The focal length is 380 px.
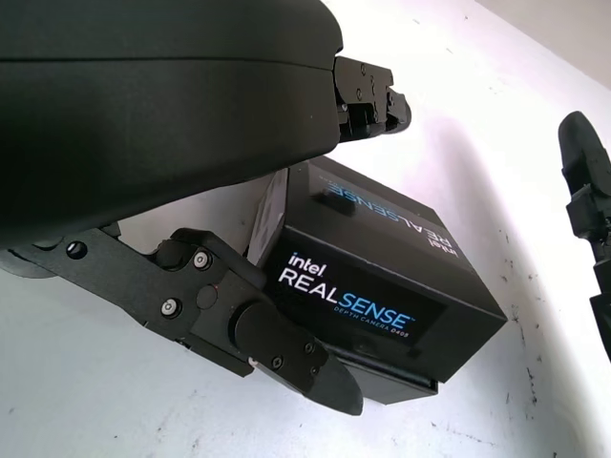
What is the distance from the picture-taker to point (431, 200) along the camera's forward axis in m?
0.278

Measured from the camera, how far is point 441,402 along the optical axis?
19.6cm

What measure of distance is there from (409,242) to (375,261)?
0.036 m

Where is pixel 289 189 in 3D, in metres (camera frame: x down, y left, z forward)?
(-0.014, 0.005, 0.141)

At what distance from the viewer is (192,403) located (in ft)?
0.474

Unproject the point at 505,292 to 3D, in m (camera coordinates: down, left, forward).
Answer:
(0.047, -0.144, 0.266)

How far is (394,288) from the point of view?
0.426ft

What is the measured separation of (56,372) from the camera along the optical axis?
13.1 centimetres

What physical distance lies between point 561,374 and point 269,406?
8.34 inches

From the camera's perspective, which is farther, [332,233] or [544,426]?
[544,426]

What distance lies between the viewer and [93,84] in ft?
0.159

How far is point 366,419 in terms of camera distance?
0.173 meters

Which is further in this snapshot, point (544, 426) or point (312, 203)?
point (544, 426)

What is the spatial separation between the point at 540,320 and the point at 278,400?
0.213 m

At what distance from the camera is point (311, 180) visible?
16.1 centimetres

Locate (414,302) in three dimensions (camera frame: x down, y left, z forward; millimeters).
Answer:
(27, -39, 133)

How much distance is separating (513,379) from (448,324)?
0.424 ft

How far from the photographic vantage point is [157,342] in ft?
0.490

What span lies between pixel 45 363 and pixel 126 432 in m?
0.038

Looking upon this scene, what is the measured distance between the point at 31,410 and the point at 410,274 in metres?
0.135
